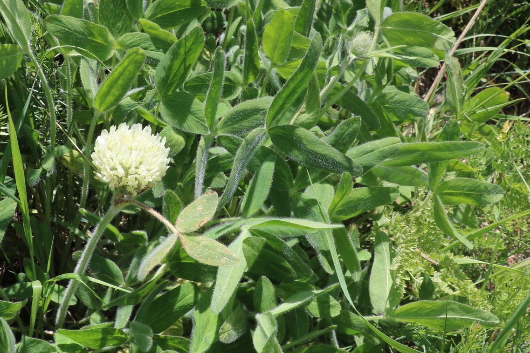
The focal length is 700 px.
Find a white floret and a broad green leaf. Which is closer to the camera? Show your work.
White floret: at (130, 158), depth ~ 28.9 cm
Broad green leaf: at (443, 315), depth ~ 32.9 cm
Compare the depths: 28.9 < 32.9
Closer: white floret
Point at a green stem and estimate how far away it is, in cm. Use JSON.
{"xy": [85, 179], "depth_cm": 34.7}
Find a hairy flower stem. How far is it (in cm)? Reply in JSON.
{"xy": [86, 258], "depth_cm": 30.5}
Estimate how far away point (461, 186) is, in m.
0.369
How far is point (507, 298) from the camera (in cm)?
35.8
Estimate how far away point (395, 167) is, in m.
0.376
